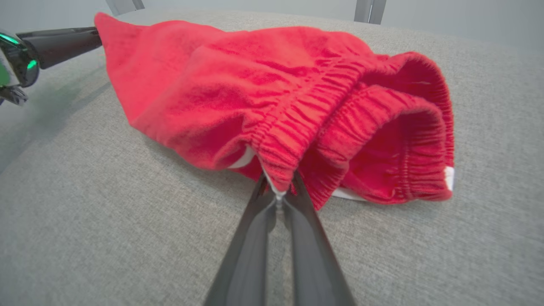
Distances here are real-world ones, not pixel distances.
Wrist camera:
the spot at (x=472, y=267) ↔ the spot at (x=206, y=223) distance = 135 millimetres
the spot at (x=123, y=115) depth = 189 millimetres
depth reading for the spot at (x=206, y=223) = 121 millimetres
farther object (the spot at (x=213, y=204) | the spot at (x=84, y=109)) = The spot at (x=84, y=109)
